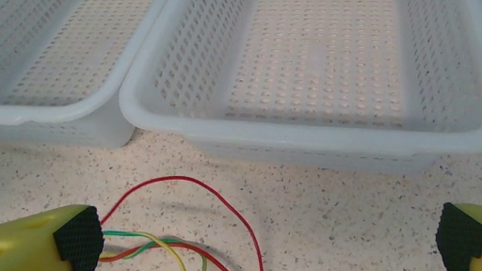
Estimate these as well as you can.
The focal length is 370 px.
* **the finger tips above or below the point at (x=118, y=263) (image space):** above
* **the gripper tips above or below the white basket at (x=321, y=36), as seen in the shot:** below
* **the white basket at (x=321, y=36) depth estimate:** 17 in
